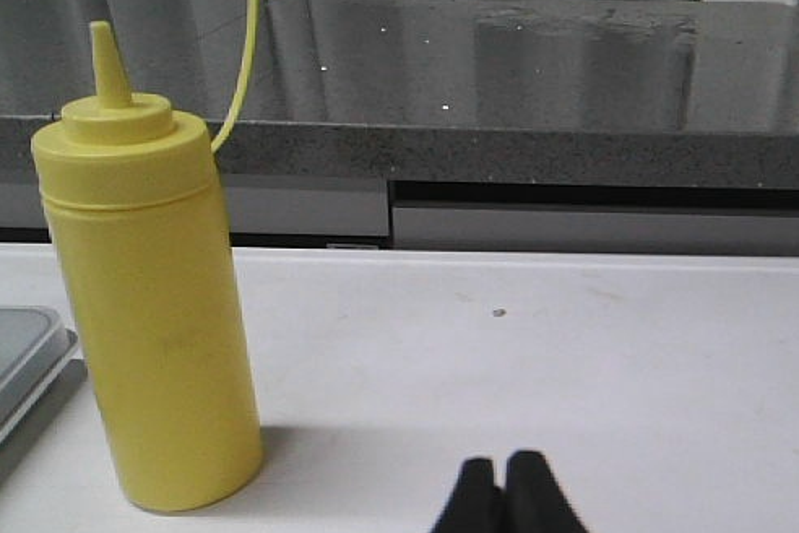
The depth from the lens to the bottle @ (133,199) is 11.5 in.
